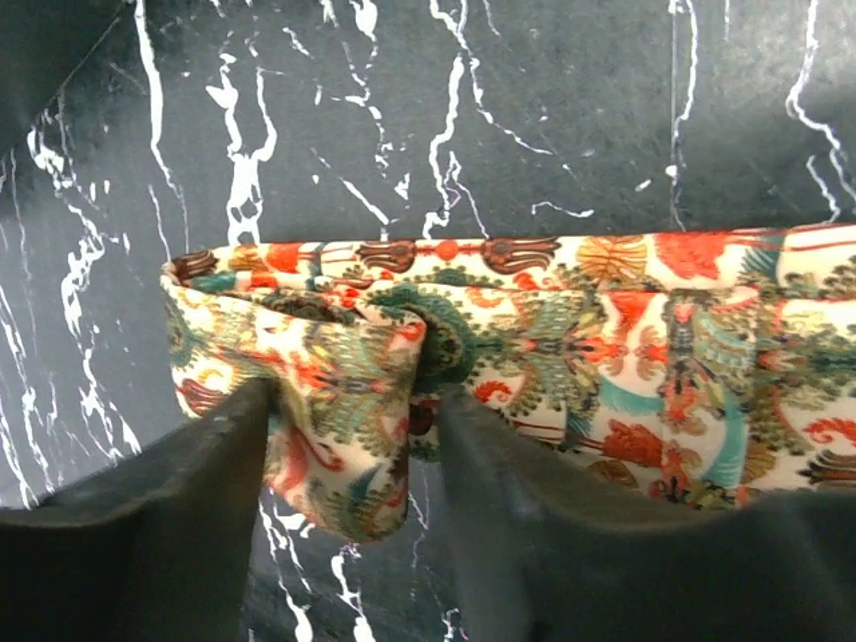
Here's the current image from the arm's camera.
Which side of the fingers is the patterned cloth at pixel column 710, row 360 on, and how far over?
6.1 centimetres right

